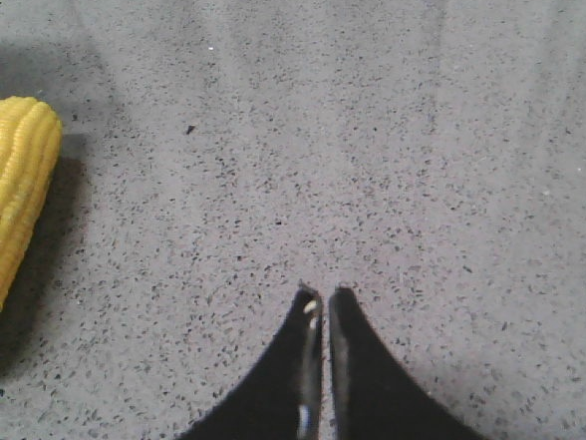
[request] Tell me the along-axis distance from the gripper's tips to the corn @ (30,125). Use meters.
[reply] roughly 0.151 meters
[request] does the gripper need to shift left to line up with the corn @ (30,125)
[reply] yes
